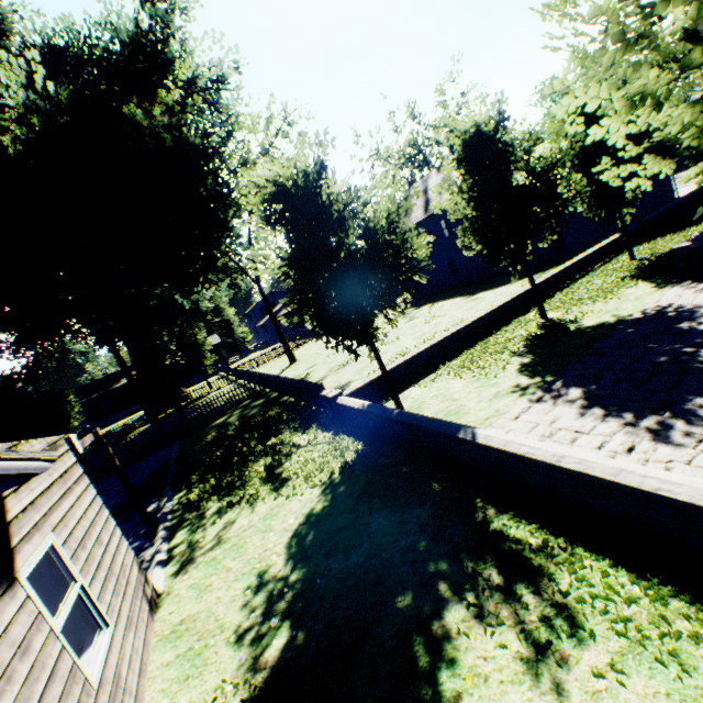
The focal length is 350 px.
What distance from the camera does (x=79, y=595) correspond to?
15.2ft

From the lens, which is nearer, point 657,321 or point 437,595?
point 437,595

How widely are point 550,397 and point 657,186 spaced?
26.3m

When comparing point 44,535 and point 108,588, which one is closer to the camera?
point 44,535

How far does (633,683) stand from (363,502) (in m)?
4.47

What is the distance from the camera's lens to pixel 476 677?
3410 millimetres

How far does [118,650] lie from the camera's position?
468 cm

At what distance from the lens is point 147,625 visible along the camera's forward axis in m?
5.80

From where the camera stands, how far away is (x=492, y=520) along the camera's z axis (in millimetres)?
5086

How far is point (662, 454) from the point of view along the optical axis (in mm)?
4977

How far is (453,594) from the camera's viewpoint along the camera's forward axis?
4.30m

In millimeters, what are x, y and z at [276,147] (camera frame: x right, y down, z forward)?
(-5867, -15887, 27406)

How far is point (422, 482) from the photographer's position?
6.59 meters

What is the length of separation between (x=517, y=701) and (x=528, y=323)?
12.0 m

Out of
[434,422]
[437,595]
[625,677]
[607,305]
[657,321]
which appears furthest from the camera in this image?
[607,305]

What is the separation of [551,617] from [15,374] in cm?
3108

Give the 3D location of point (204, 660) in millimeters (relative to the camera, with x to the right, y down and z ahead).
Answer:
(-2052, 4326, 4918)

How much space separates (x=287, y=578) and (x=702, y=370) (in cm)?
816

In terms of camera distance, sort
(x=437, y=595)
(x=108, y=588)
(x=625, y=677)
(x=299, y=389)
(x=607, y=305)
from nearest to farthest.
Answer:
(x=625, y=677) < (x=437, y=595) < (x=108, y=588) < (x=607, y=305) < (x=299, y=389)

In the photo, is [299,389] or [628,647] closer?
[628,647]

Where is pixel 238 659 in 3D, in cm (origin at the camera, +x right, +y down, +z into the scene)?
(-149, 407, 464)

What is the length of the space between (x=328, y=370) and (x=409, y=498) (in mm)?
14574

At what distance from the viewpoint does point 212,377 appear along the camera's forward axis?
2096 inches
